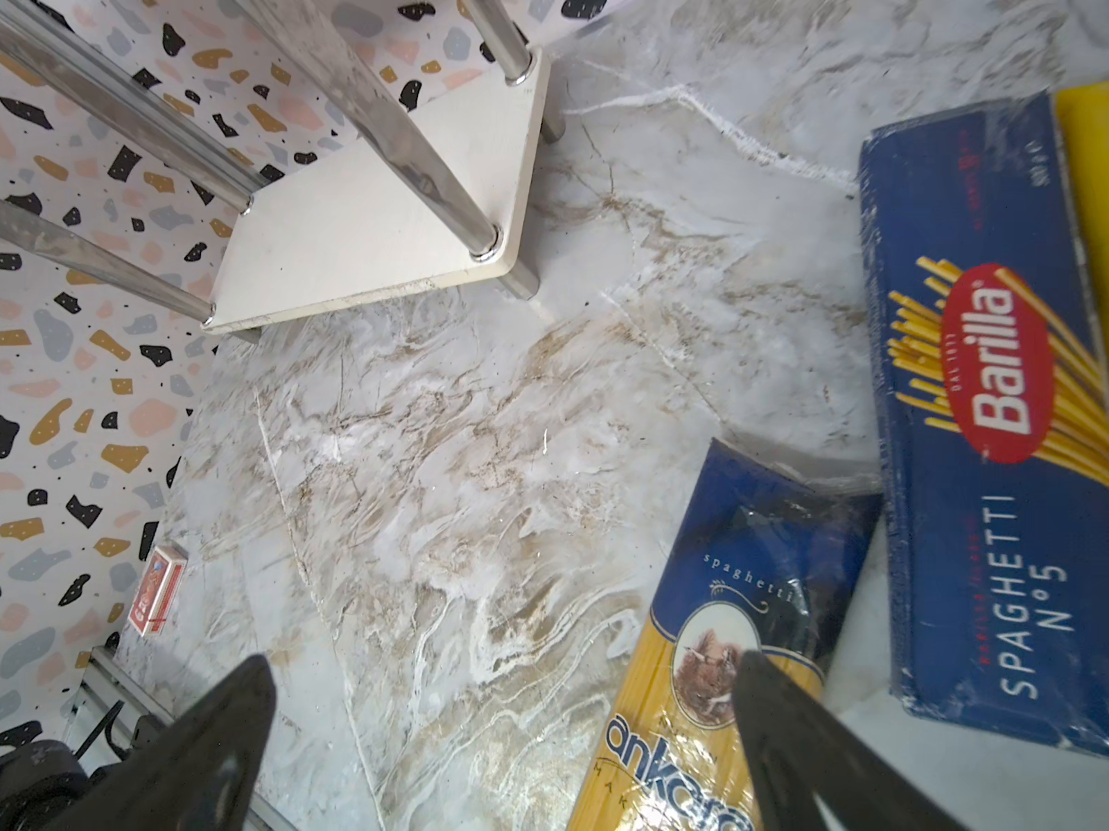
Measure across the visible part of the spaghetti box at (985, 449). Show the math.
True span: about 26.3 cm
Edge pixels: (925, 118), (1038, 741)
Apparent span = sqrt((1038 - 925)^2 + (741 - 118)^2) = 633 px
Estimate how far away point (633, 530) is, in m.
0.30
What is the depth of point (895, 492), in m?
0.21
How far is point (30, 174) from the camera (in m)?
0.62
